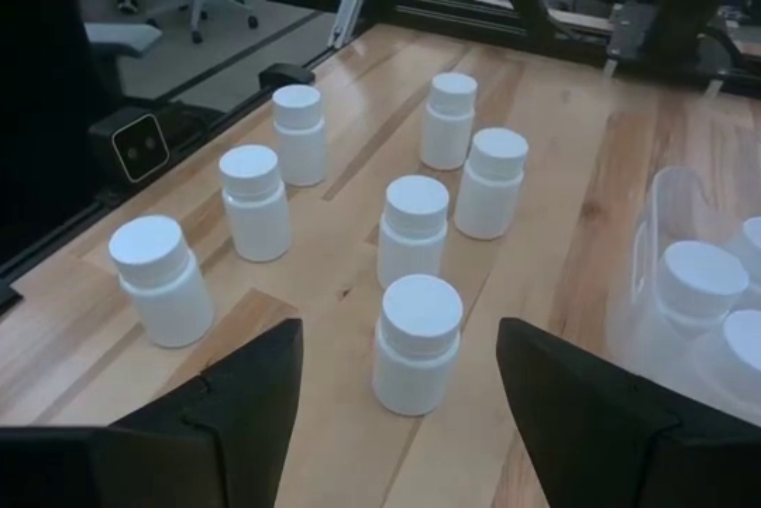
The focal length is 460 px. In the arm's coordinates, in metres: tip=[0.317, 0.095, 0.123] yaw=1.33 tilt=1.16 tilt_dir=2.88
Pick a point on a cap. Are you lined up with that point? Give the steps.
Cap: pixel (420, 318)
Spot straight below the gripper: below the image
Error right in the image ≈ 0.021 m
Error up in the image ≈ 0.059 m
Image right, in the arm's axes = (cos(yaw), sin(yaw)) = (cos(1.33), sin(1.33)) = (0.238, 0.971)
Image up, in the arm's axes = (-sin(yaw), cos(yaw)) = (-0.971, 0.238)
Move = error right * image right + error up * image up = 0.021 * (0.238, 0.971) + 0.059 * (-0.971, 0.238) = (-0.052, 0.034) m
Target = tip + move = (0.317, 0.095) + (-0.052, 0.034) = (0.265, 0.129) m
Distance to move = sqrt((-0.052)^2 + 0.034^2) = 0.062 m
Lined up (within 0.02 m)? 0.062 >= 0.02, so no
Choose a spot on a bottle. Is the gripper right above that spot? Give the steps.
Bottle: pixel (161, 280)
Spot straight below the gripper: below the image
Error right in the image ≈ -0.104 m
Error up in the image ≈ 0.093 m
Image right, in the arm's axes = (cos(yaw), sin(yaw)) = (cos(1.33), sin(1.33)) = (0.238, 0.971)
Image up, in the arm's axes = (-sin(yaw), cos(yaw)) = (-0.971, 0.238)
Move = error right * image right + error up * image up = -0.104 * (0.238, 0.971) + 0.093 * (-0.971, 0.238) = (-0.115, -0.079) m
Target = tip + move = (0.317, 0.095) + (-0.115, -0.079) = (0.202, 0.016) m
Distance to move = sqrt((-0.115)^2 + (-0.079)^2) = 0.140 m
Lined up (within 0.02 m)? 0.140 >= 0.02, so no
